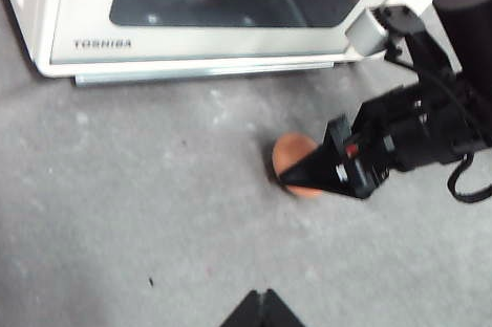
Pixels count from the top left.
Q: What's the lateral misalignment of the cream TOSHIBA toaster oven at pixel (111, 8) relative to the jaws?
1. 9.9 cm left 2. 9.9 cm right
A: 1
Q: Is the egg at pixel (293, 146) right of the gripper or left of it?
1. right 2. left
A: 1
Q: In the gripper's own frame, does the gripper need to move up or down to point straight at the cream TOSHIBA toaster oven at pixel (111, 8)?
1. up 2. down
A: 1
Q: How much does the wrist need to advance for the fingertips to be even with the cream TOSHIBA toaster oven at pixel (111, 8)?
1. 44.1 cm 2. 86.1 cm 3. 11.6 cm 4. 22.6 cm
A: 4
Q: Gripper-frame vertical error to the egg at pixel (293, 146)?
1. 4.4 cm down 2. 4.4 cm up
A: 1
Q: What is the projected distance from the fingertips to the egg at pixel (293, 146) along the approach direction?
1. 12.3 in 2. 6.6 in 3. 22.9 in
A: 1
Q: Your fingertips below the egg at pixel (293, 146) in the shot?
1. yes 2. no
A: 1
